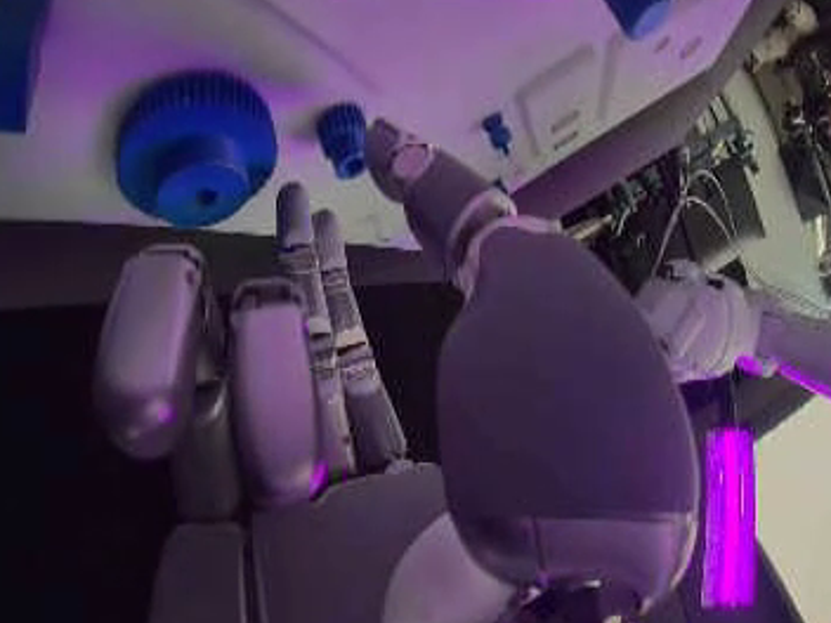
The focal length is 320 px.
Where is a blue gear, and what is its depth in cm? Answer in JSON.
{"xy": [199, 147], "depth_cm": 8.5}
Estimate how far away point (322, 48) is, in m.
0.10
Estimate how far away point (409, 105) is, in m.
0.14
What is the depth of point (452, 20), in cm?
10.5
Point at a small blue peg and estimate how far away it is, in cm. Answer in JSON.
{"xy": [338, 138], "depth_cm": 12.3}
